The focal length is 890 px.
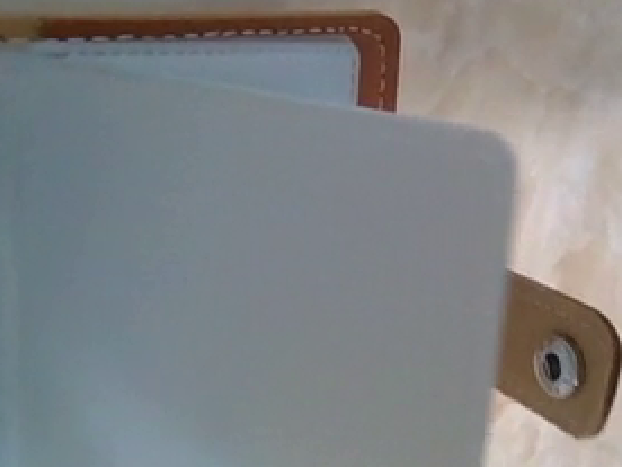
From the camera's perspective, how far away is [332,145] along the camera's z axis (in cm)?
7.4

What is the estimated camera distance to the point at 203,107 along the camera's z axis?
8.1 cm

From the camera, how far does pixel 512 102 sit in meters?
0.195

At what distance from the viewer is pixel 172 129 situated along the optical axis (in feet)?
0.276

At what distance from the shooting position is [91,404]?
0.097 m

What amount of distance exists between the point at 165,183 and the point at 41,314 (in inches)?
0.94

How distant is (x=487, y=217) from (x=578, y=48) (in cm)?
15.9

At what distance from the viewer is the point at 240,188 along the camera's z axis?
3.18 inches

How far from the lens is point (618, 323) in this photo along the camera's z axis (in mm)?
279

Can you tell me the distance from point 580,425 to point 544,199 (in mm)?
90

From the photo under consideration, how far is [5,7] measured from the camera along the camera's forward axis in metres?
0.107

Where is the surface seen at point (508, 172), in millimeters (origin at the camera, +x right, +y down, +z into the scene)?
(15, -5, 68)

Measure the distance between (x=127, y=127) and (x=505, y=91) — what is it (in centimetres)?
12.2

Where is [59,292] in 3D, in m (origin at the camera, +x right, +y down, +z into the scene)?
(-0.026, 0.006, 0.096)

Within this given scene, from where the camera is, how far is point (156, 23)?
12.2 cm

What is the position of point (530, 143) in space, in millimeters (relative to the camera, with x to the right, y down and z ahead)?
(52, -21, 206)
